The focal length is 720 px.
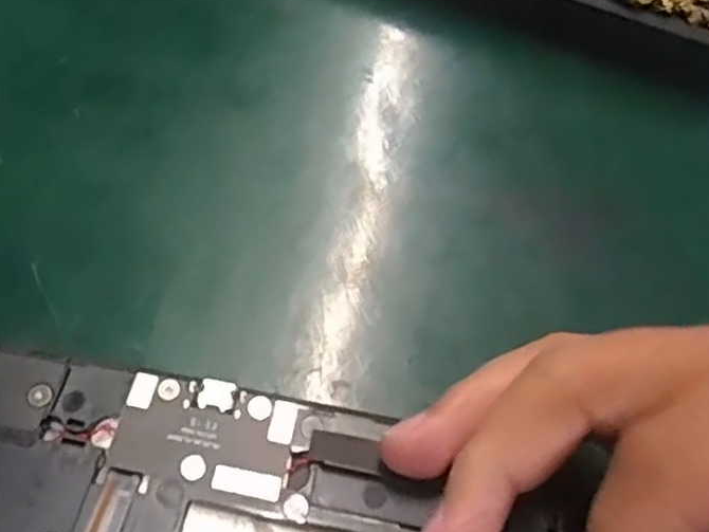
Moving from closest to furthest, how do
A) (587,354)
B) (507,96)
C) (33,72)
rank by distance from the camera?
(587,354) < (33,72) < (507,96)

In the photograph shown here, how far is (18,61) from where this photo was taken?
24.8 cm

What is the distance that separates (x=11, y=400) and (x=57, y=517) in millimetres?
28

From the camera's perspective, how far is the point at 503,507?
13.3 centimetres

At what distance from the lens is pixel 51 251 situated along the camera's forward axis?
0.671 ft

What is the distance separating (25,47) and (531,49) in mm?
195

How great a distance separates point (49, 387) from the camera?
0.15 m

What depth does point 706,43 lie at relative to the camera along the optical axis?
0.26 meters

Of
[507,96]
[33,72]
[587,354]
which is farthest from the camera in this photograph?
[507,96]

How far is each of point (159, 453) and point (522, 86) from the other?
210 millimetres

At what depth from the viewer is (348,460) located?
0.503 ft

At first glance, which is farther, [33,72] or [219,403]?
[33,72]

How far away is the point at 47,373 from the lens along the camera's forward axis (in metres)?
0.15

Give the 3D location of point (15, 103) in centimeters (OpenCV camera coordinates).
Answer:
(-11.6, -5.6, 23.6)

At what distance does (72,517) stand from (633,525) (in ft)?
0.33

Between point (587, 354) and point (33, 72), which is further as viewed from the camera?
point (33, 72)

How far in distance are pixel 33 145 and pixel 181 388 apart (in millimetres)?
117

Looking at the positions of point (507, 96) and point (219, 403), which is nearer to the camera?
point (219, 403)

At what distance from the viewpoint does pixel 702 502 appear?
0.12m

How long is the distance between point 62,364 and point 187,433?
32 mm

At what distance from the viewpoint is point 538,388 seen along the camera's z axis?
136 millimetres

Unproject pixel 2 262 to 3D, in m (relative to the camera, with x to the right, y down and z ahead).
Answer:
(-0.100, -0.001, 0.201)

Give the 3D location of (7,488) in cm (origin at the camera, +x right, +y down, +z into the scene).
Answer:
(-6.8, 4.3, 14.2)
